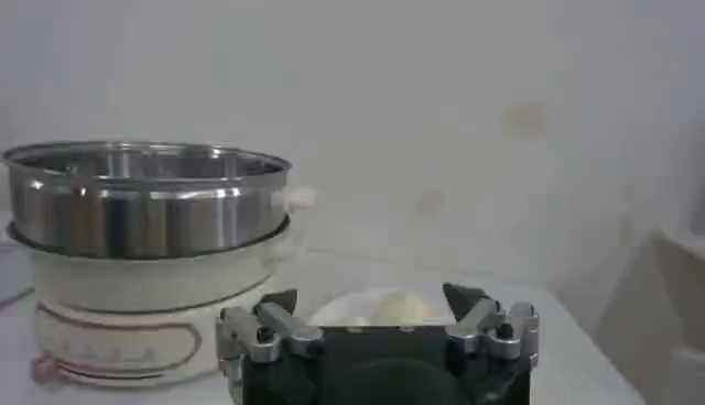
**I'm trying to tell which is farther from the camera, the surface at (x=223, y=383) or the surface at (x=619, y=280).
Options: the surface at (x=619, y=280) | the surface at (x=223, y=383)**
the surface at (x=619, y=280)

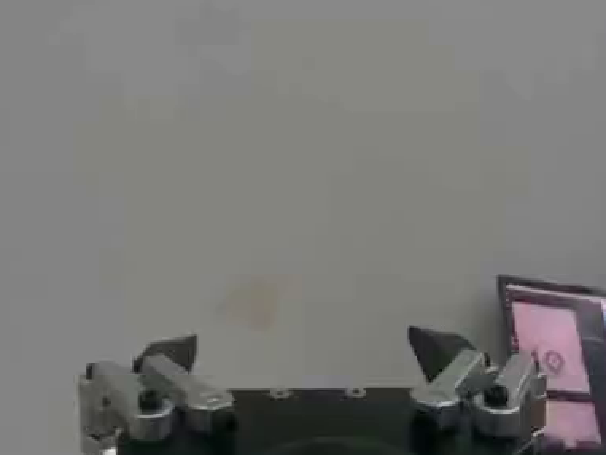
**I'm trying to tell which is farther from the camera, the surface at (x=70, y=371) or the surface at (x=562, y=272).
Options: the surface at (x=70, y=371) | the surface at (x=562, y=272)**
the surface at (x=562, y=272)

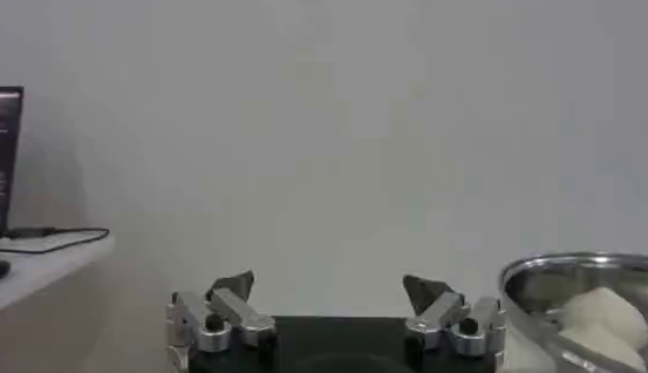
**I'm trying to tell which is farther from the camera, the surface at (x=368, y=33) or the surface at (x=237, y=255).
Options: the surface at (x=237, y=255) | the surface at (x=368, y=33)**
the surface at (x=237, y=255)

